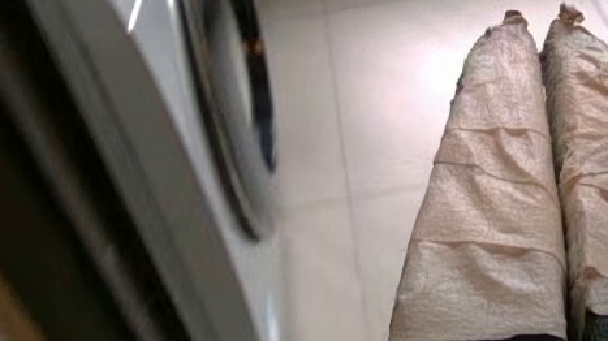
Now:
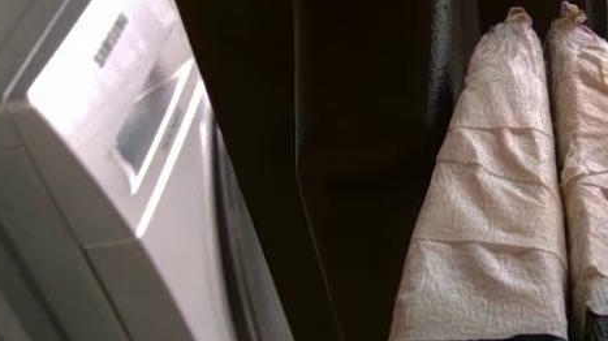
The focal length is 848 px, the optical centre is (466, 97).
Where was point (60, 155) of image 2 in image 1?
out of view
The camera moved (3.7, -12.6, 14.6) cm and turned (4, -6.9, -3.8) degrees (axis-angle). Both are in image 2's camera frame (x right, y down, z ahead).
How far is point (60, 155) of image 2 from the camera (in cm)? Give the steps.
Match in image 1: out of view, so can't triangulate
Estimated depth ≈ 53.5 cm
